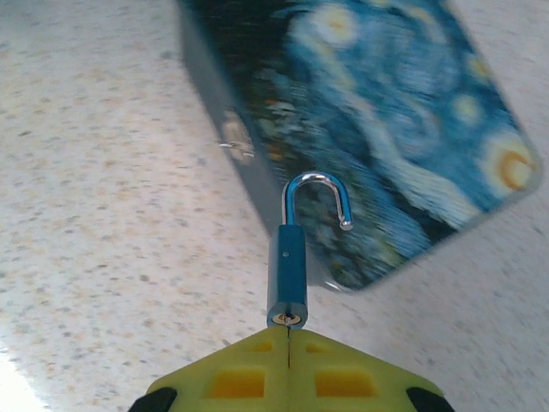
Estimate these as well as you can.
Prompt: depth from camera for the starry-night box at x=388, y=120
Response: 16.9 centimeters

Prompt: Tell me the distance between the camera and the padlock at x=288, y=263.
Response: 8.9 centimeters

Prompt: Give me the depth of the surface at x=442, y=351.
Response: 23.3 centimeters

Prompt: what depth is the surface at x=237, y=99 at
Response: 15.8 centimeters

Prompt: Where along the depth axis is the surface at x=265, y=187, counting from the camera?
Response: 17.4 centimeters

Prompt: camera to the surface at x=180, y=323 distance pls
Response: 20.6 centimeters

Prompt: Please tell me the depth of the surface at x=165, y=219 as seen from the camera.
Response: 21.5 centimeters

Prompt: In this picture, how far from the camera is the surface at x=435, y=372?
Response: 22.9 centimeters

